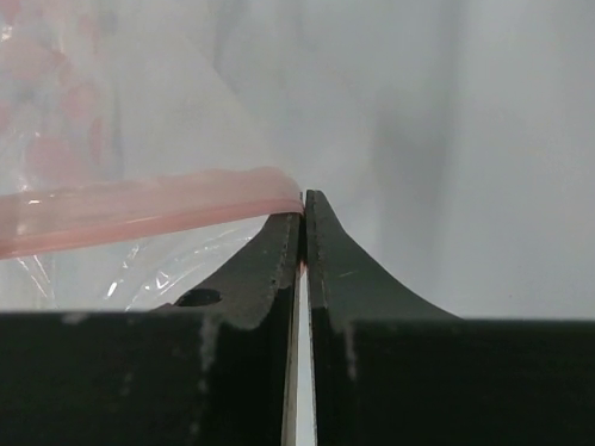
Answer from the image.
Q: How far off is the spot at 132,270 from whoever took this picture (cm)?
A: About 36.8 cm
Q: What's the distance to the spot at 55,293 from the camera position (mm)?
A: About 393 mm
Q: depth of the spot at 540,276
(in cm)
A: About 20.1 cm
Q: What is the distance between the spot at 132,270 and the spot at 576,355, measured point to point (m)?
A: About 0.356 m
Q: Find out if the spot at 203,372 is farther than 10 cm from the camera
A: Nope
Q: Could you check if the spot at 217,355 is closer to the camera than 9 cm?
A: Yep
